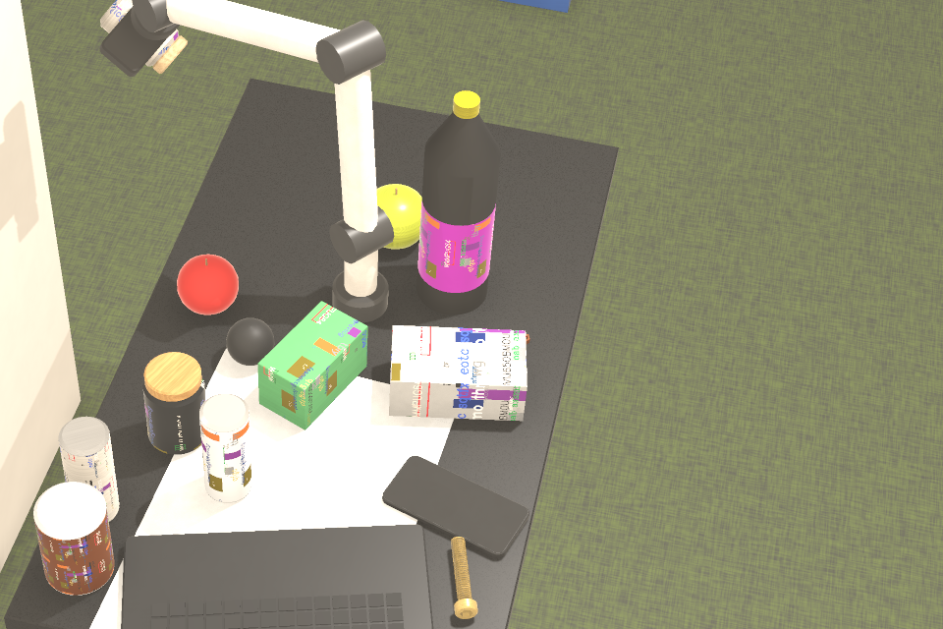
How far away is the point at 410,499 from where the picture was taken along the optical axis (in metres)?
2.039

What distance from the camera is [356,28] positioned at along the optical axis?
196.7 centimetres

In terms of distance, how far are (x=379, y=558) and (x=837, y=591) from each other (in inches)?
48.91

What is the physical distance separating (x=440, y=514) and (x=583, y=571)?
100.0 centimetres

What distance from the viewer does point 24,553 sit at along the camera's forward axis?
2.939 m

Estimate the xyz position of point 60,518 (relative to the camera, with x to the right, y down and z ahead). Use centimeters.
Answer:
(-42.2, 20.9, 187.2)

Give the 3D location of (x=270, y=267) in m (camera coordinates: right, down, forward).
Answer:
(-0.251, -0.058, 2.279)

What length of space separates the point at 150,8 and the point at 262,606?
689mm

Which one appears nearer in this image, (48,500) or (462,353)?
(48,500)

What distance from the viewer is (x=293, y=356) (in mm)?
2085

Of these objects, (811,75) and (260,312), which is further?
(811,75)

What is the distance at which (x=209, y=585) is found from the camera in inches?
76.47

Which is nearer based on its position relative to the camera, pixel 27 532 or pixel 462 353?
pixel 462 353

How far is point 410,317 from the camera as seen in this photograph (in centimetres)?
223.7

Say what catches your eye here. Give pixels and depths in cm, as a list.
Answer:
- bolt [462,580]: 196.0 cm
- box [458,372]: 209.6 cm

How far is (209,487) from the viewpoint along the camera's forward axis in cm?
201.8

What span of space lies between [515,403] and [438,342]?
4.50 inches

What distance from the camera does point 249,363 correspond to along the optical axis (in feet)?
7.024
